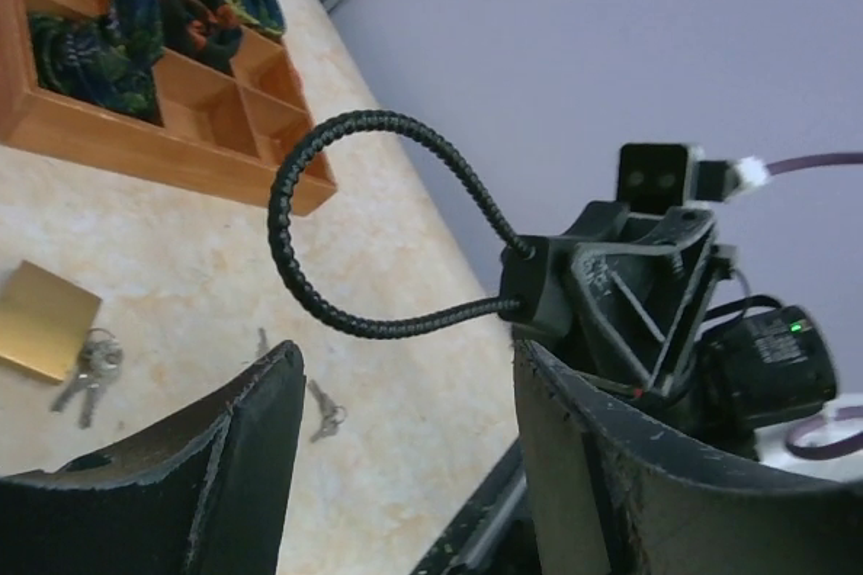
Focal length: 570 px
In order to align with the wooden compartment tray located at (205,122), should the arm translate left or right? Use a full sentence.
Measured against the claw, the wooden compartment tray located at (205,122) lies left.
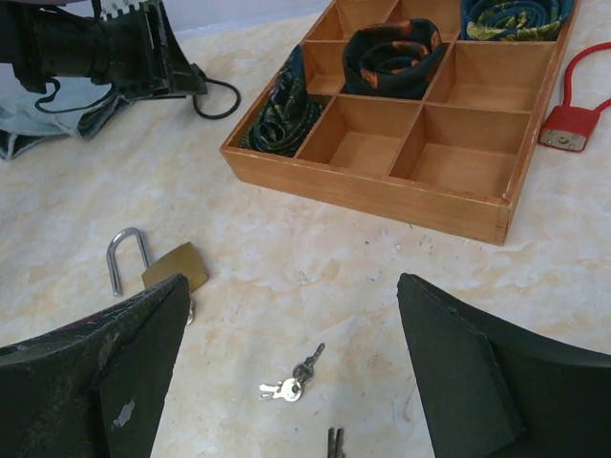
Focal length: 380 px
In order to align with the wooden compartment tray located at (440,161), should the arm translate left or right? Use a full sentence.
Measured against the claw, the wooden compartment tray located at (440,161) lies right.
